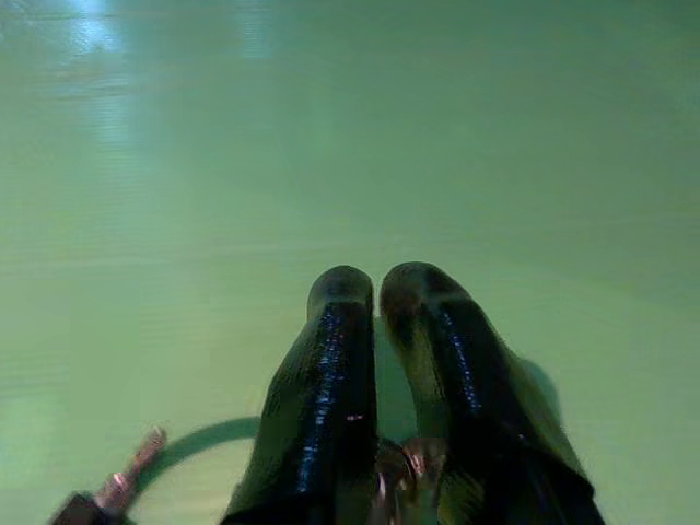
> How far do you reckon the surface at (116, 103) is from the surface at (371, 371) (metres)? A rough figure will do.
0.18
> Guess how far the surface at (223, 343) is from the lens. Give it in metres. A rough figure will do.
0.12
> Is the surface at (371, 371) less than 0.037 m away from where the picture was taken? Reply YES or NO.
NO
